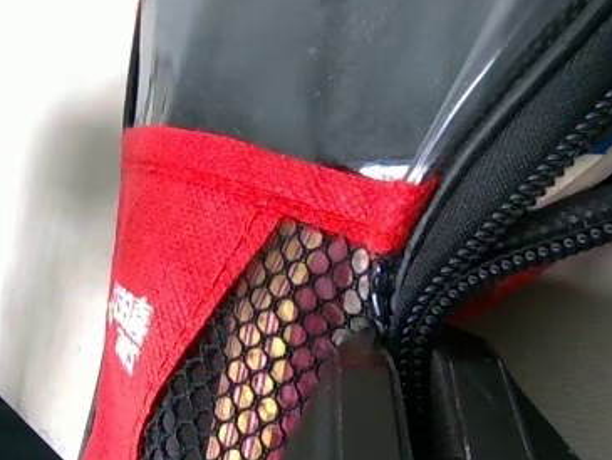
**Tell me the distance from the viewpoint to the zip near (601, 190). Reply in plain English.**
Somewhere near 8.0cm.

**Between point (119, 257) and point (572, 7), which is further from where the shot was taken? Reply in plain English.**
The farther one is point (119, 257).

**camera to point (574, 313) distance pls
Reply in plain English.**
Point (574, 313) sits about 10.2cm away.

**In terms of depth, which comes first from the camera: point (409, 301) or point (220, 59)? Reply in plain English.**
It looks like point (409, 301) is nearer.

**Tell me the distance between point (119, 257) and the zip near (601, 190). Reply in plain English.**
roughly 9.6cm

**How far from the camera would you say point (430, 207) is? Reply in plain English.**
I'd say 8.2cm.

